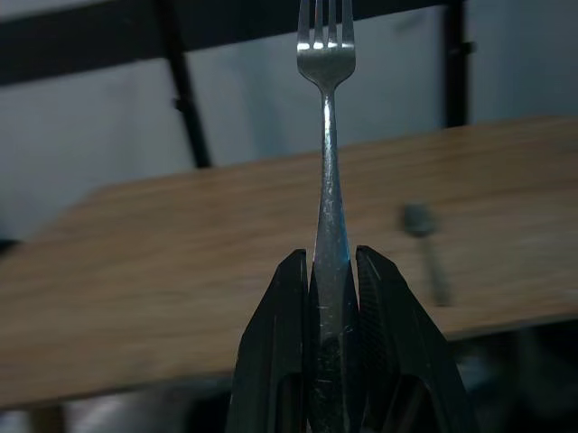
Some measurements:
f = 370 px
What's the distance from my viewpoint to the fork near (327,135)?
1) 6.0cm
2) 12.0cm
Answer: 2) 12.0cm
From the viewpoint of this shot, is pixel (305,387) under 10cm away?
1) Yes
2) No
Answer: 1) Yes
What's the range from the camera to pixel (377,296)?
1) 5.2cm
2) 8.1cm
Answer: 2) 8.1cm
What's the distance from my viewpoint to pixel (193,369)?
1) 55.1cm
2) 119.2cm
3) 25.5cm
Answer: 3) 25.5cm
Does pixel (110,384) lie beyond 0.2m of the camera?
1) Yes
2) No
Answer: 1) Yes
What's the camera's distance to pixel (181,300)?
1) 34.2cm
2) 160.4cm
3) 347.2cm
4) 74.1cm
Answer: 1) 34.2cm
